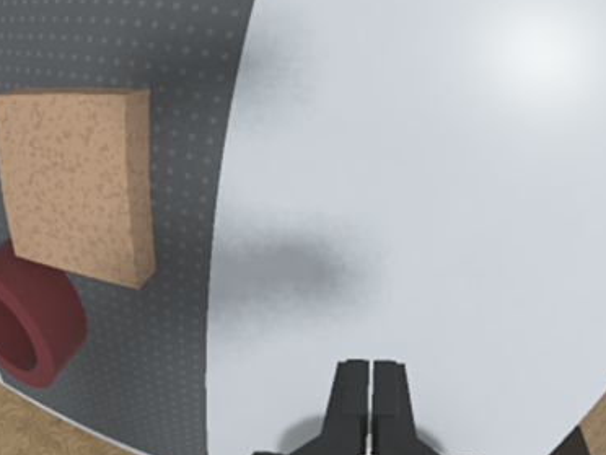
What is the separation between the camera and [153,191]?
23.1 centimetres

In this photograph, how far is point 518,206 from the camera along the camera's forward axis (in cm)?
18.9

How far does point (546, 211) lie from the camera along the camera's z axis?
0.611 ft

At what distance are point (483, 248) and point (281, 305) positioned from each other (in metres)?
0.123

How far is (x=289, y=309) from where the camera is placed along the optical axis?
245mm

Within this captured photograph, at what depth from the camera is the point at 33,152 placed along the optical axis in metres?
0.209

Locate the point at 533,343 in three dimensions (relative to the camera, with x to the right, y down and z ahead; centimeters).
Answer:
(14.3, 7.2, 22.0)

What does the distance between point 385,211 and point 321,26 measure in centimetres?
9.7

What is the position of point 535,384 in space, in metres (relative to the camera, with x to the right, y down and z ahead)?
(0.156, 0.107, 0.233)

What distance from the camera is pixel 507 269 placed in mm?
204

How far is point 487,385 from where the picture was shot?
0.789 ft

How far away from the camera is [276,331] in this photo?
0.255 m

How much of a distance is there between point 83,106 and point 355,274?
0.576 ft

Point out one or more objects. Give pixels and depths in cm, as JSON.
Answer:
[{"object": "box", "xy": [79, 178], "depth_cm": 20.9}]
